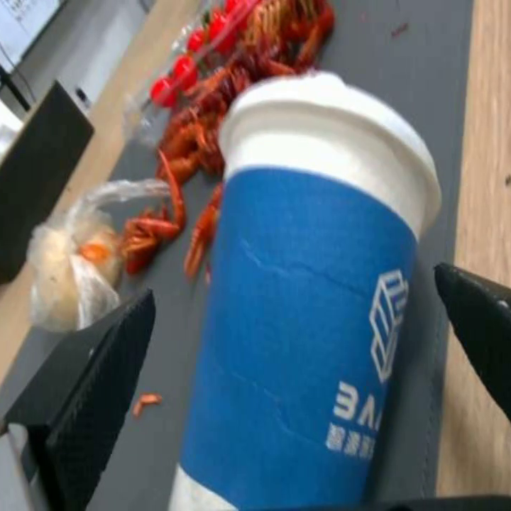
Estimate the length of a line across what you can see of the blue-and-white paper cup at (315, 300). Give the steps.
Actual span ~ 6.4 cm
Endpoints: (211, 286), (403, 313)
Span in pixels = sqrt((403 - 211)**2 + (313 - 286)**2) = 194 px
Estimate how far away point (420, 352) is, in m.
0.138
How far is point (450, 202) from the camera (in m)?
0.159
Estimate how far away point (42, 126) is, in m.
0.493
